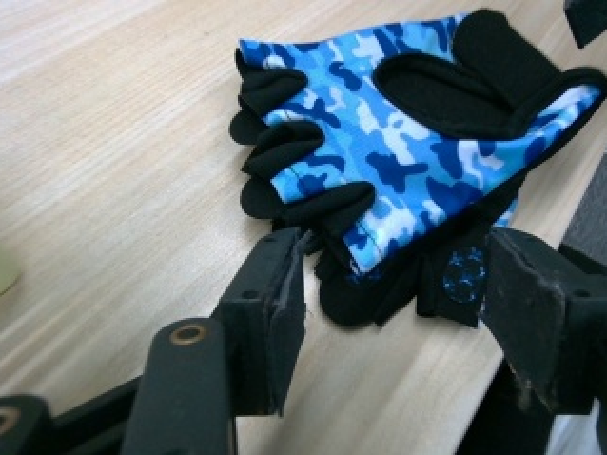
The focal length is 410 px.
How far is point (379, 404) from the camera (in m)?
0.113
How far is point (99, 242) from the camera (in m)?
0.122
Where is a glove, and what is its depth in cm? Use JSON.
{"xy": [392, 130], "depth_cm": 13.0}
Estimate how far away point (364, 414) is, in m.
0.111
